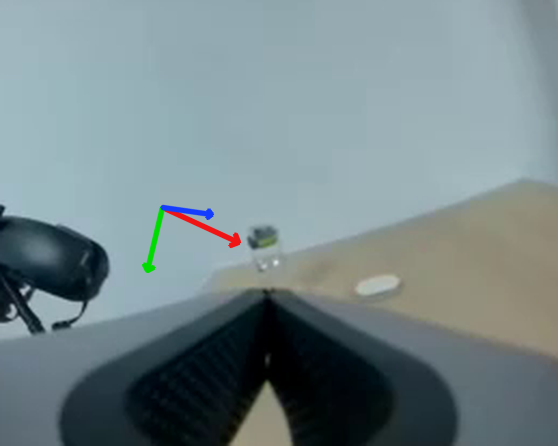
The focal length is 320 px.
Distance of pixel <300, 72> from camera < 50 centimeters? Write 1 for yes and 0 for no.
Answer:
0
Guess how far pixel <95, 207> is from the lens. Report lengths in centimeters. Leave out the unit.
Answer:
91.8
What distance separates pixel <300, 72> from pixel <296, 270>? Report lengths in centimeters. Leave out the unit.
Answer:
51.0
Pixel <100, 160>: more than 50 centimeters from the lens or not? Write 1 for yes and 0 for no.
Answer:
1
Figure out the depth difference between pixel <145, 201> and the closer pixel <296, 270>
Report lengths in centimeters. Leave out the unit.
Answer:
12.1
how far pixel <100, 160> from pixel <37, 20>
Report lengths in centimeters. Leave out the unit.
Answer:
53.3
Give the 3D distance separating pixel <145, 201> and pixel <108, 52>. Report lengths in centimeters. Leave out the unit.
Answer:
45.7
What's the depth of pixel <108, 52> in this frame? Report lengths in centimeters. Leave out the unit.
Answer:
79.1
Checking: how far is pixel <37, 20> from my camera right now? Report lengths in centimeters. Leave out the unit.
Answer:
76.2
